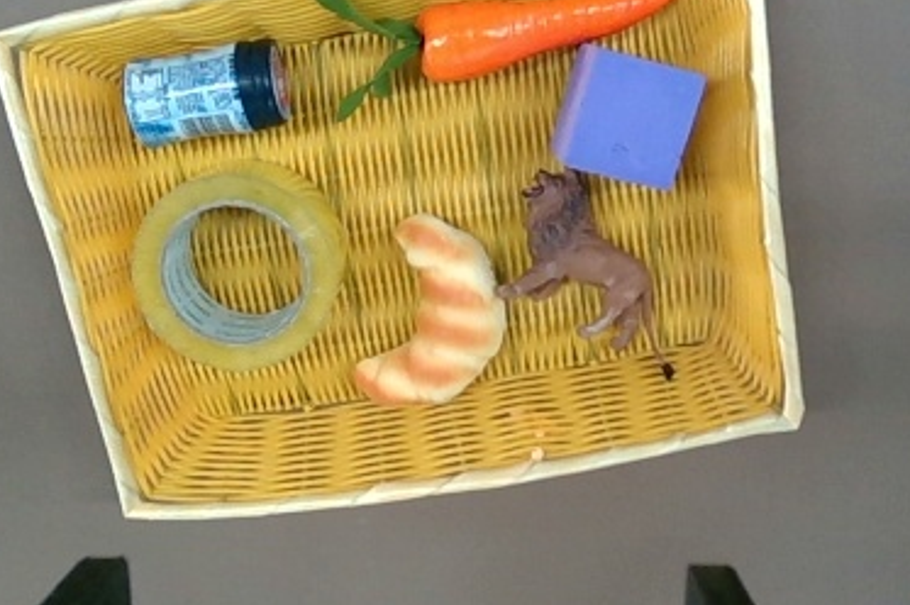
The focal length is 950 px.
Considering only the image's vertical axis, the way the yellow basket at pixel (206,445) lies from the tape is down.
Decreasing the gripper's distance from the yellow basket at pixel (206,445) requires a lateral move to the left.
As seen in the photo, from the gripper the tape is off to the left.
